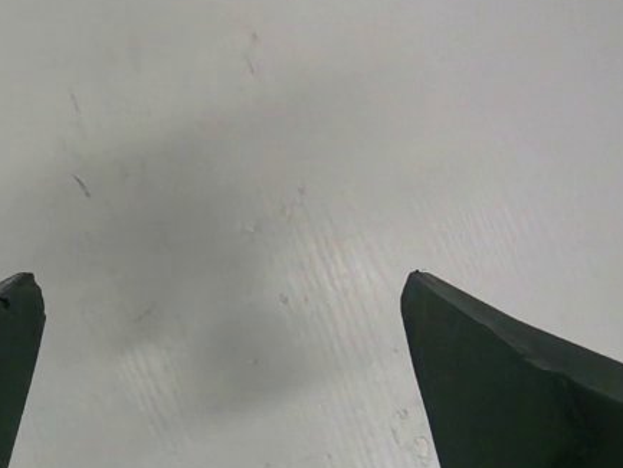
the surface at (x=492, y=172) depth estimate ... 316 mm
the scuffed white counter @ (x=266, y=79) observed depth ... 302 mm
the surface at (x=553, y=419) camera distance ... 90 mm
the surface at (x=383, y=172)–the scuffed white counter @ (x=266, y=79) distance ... 72 mm
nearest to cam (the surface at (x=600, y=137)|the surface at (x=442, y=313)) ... The surface at (x=442, y=313)
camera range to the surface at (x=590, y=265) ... 321 mm
